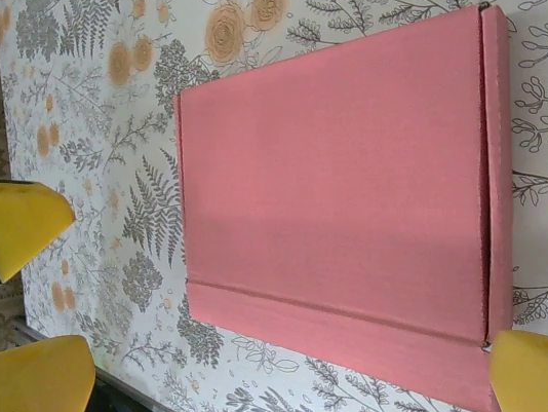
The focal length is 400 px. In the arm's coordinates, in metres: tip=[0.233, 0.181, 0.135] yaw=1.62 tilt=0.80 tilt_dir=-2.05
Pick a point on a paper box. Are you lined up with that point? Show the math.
Paper box: at (346, 169)
Spot straight below the gripper: (438, 274)
Offset right in the picture ≈ -0.042 m
Offset up in the picture ≈ 0.043 m
Picture right, in the arm's axes = (cos(yaw), sin(yaw)) = (cos(1.62), sin(1.62)) = (-0.049, 0.999)
Picture up, in the arm's axes = (-sin(yaw), cos(yaw)) = (-0.999, -0.049)
Move = offset right · picture right + offset up · picture up = -0.042 · (-0.049, 0.999) + 0.043 · (-0.999, -0.049) = (-0.041, -0.044) m
Target = tip + move = (0.233, 0.181) + (-0.041, -0.044) = (0.192, 0.137) m
Distance to move = √((-0.041)² + (-0.044)²) = 0.060 m
Lined up (within 0.02 m)? 0.060 ≥ 0.02, so no
